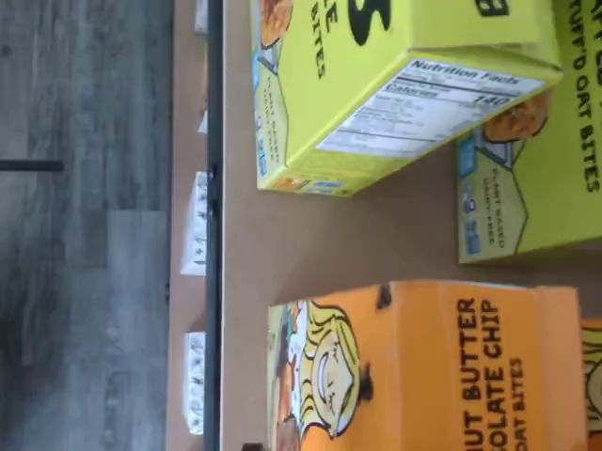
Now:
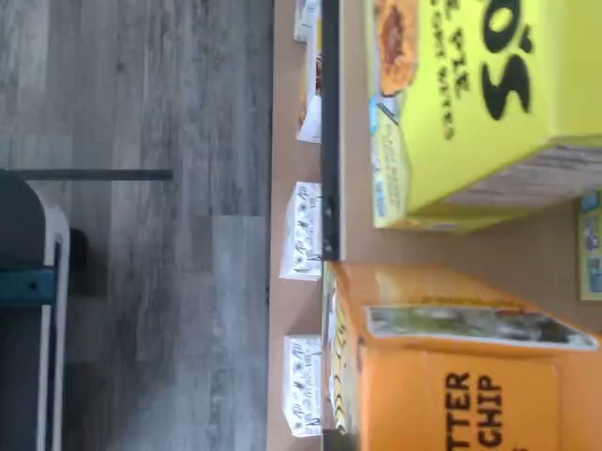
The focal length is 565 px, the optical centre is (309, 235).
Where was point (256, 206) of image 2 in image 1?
[156, 200]
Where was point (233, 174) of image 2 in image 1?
[131, 167]
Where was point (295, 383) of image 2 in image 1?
[194, 379]
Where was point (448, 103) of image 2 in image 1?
[319, 40]
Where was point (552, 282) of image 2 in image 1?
[432, 245]
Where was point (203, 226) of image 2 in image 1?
[97, 221]
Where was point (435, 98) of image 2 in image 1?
[309, 38]
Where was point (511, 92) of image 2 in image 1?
[374, 13]
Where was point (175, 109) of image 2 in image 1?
[67, 97]
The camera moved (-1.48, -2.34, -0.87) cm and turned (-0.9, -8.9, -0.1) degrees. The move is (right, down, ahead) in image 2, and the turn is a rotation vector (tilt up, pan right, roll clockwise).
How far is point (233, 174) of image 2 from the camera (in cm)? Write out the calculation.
In image 1: (131, 167)
Lens distortion: small
Corrected for the turn = (131, 167) rotated by (0.9, 8.9, 0.1) degrees = (224, 160)
Shift in y = 160 - 174 = -14 px
Pixels from centre = 160 - 235 = -75 px
Depth = (focal length * move down - pixels from centre * move ahead) / shift = (565 * (-2.34) - (-75) * (-0.87)) / (-14) = (-1322.1 - 65.25) / (-14) = -1387.35 / (-14) = 99.1 cm
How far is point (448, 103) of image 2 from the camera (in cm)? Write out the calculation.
In image 1: (319, 40)
Lens distortion: small
Corrected for the turn = (319, 40) rotated by (0.9, 8.9, 0.1) degrees = (408, 27)
Shift in y = 27 - 103 = -76 px
Pixels from centre = 27 - 235 = -208 px
Depth = (focal length * move down - pixels from centre * move ahead) / shift = (565 * (-2.34) - (-208) * (-0.87)) / (-76) = (-1322.1 - 180.96) / (-76) = -1503.06 / (-76) = 19.8 cm
